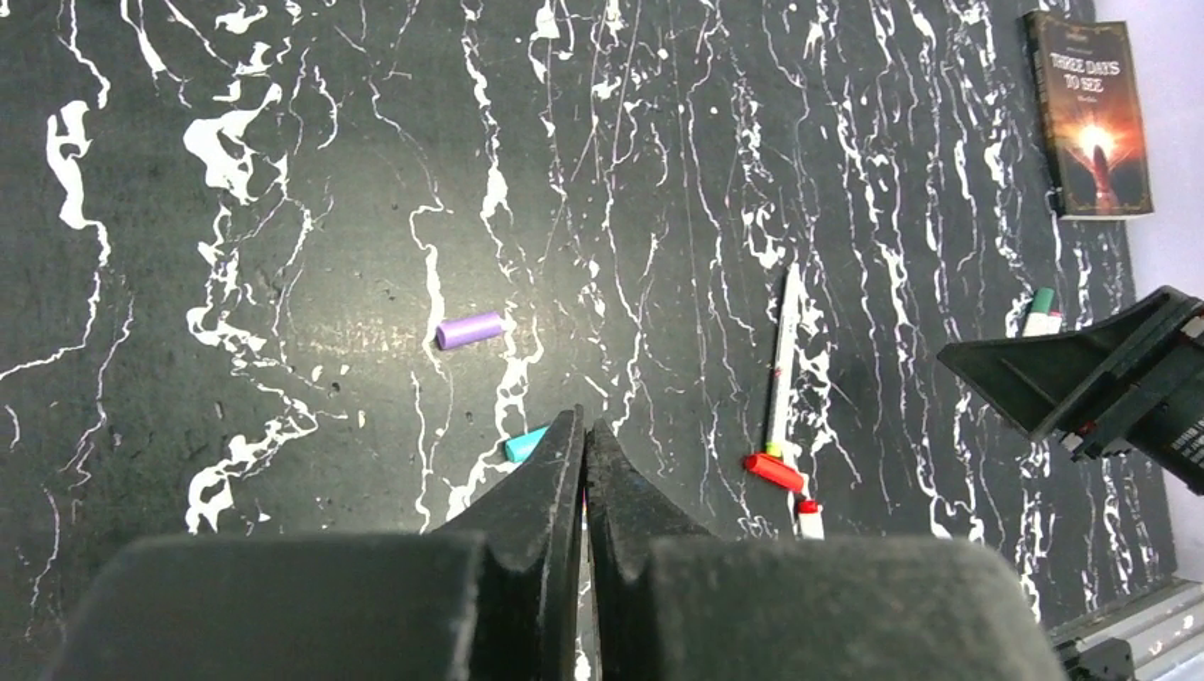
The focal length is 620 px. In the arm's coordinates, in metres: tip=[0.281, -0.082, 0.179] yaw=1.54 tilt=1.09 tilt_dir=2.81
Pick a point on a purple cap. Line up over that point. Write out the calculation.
Purple cap: at (470, 329)
Spot straight below the gripper: (418, 427)
Error right in the image ≈ 0.022 m
Error up in the image ≈ 0.048 m
Image right, in the arm's axes = (cos(yaw), sin(yaw)) = (cos(1.54), sin(1.54)) = (0.031, 1.000)
Image up, in the arm's axes = (-sin(yaw), cos(yaw)) = (-1.000, 0.031)
Move = error right × image right + error up × image up = 0.022 × (0.031, 1.000) + 0.048 × (-1.000, 0.031) = (-0.047, 0.023) m
Goal = tip + move = (0.281, -0.082) + (-0.047, 0.023) = (0.234, -0.059) m
Length of the move = √((-0.047)² + 0.023²) = 0.052 m
Lined up already (within 0.02 m)? 0.052 ≥ 0.02, so no
